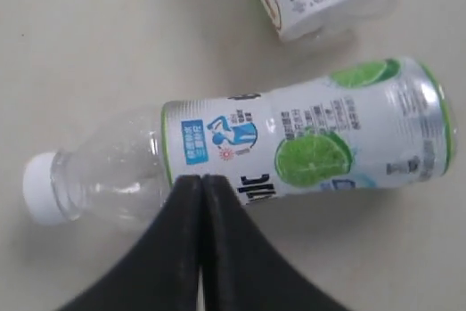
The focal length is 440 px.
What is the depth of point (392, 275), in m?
0.268
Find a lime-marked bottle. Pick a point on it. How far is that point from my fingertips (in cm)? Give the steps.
Where the fingertips would meet: at (207, 207), depth ≈ 12.0 cm
Lime-marked bottle: at (372, 124), depth ≈ 21.1 cm
Forward = object depth - fingertip depth = 21.1 - 12.0 = 9.1 cm
Right of the fingertips ≈ 8.0 cm
Down from the fingertips ≈ -1.6 cm
Straight-line distance = sqrt(forward^2 + right^2 + down^2) = sqrt(9.1^2 + 8.0^2 + (-1.6)^2) = 12.2 cm
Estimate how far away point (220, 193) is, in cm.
10.3
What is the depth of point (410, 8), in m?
0.281
